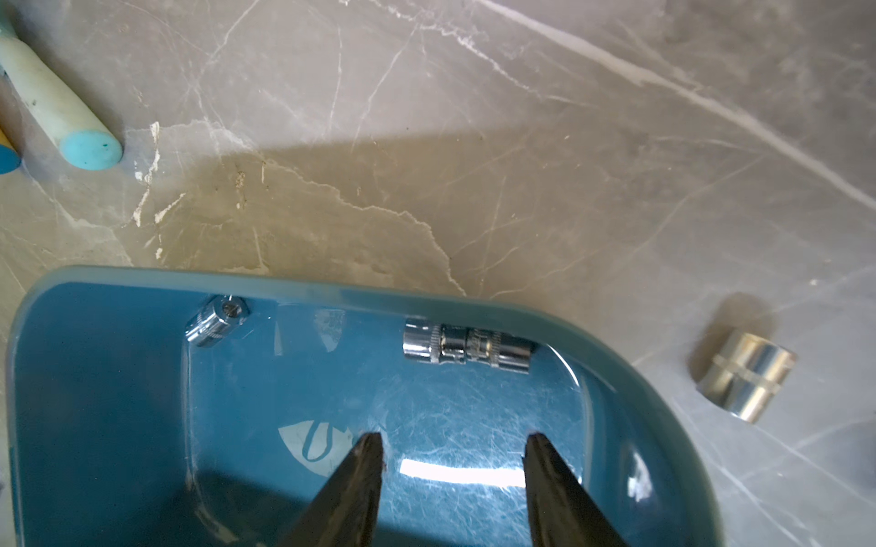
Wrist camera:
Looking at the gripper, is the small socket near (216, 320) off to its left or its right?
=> left
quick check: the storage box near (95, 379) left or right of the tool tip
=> left
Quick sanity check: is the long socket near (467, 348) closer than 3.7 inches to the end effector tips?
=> yep
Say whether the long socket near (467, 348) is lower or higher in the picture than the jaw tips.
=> higher
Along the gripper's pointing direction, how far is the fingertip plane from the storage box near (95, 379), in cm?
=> roughly 4.3 centimeters
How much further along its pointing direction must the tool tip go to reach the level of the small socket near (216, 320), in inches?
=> roughly 2.6 inches
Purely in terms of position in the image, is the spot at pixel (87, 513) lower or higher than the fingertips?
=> lower
